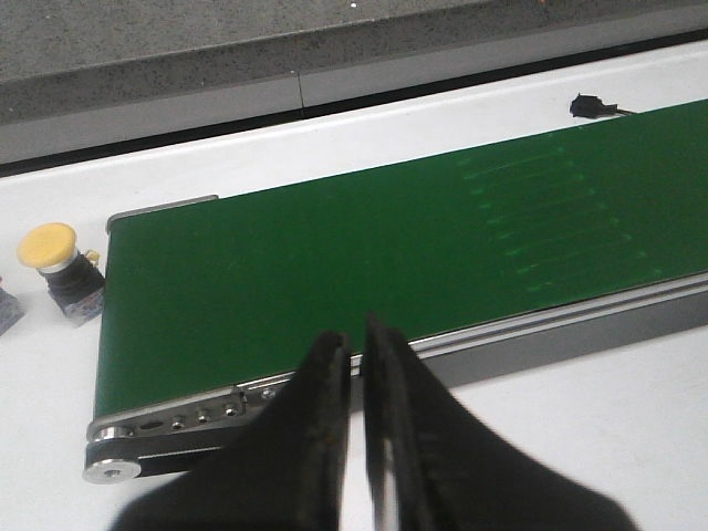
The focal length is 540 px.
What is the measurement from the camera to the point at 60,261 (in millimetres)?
368

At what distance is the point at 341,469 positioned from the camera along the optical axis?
0.102m

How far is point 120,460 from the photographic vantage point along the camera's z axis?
10.83 inches

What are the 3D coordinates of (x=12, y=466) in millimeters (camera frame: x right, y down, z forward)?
(-216, 142, 344)

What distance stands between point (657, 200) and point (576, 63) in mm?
295

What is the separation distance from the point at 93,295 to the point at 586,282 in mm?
343

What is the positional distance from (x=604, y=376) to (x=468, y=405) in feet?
0.303

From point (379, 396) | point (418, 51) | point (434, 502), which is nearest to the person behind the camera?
point (434, 502)

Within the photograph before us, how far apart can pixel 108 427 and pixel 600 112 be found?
495 millimetres

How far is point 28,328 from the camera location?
413 mm

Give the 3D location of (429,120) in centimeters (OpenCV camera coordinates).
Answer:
(7.6, -12.3, 55.2)

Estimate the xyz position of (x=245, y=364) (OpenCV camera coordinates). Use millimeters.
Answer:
(-62, 69, 306)

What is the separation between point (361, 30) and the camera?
1.649 feet

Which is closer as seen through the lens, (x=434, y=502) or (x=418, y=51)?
(x=434, y=502)

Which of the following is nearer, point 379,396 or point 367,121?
point 379,396

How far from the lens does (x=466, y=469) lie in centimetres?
6.7

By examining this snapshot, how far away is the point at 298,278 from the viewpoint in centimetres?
34.4

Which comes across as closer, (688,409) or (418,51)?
(688,409)

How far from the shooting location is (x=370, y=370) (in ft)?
0.395

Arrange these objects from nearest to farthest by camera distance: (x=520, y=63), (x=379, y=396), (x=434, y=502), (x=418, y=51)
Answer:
(x=434, y=502)
(x=379, y=396)
(x=418, y=51)
(x=520, y=63)

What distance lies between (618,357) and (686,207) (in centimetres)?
10.9

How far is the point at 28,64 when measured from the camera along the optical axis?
0.479 metres

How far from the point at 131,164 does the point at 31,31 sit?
15.1 centimetres
